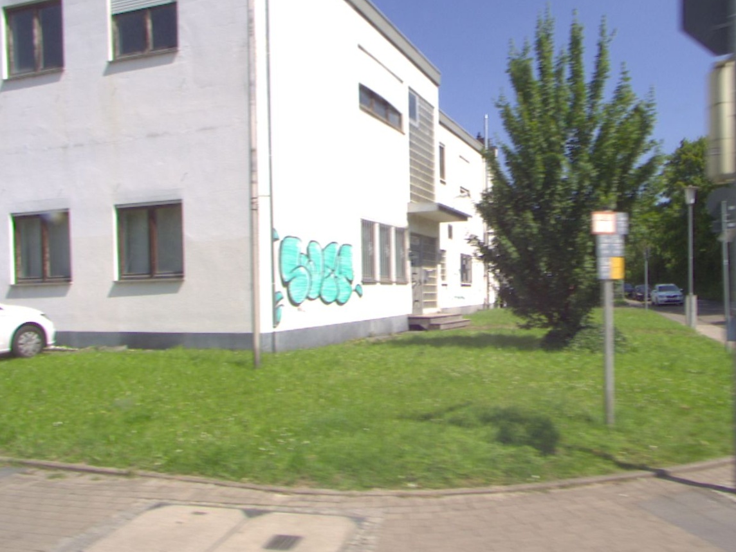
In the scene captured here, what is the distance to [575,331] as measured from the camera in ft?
36.6

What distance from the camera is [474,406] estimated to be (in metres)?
6.61

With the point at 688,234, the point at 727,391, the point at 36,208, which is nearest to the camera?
the point at 727,391

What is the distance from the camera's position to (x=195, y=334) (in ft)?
41.3

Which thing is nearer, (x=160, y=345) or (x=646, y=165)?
(x=646, y=165)

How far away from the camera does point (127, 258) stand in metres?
13.5

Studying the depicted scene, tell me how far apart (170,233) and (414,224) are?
7947 millimetres

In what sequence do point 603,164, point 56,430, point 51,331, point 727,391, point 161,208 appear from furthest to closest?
point 161,208 > point 51,331 > point 603,164 > point 727,391 > point 56,430

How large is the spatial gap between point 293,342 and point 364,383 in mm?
5077

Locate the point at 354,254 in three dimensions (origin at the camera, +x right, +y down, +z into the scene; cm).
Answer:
(-28, -50, 1559)

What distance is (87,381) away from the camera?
8.37m

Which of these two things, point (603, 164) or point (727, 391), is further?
point (603, 164)

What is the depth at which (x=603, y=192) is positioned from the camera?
34.2ft

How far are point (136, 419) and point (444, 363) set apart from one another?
14.8ft

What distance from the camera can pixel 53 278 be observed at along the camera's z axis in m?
14.4

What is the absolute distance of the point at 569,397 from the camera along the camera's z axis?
700 centimetres

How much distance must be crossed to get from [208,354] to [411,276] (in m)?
8.86

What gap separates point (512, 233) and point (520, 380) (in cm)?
429

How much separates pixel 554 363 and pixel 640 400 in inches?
114

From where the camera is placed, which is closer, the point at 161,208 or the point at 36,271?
the point at 161,208

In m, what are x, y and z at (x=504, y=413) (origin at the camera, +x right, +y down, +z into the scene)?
(1.41, 1.36, 6.31)

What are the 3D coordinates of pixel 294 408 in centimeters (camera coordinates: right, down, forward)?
(-78, 137, 686)

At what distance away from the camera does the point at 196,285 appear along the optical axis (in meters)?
12.6
